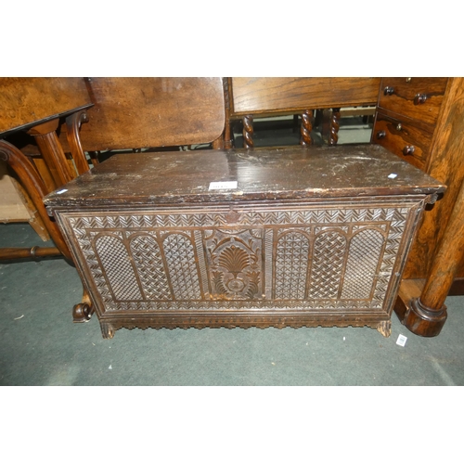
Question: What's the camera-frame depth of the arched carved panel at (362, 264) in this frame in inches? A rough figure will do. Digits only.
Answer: 33

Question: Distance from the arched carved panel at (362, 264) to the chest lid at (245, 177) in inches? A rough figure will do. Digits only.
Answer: 14

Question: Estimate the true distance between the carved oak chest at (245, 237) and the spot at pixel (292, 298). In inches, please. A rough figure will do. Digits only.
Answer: 9

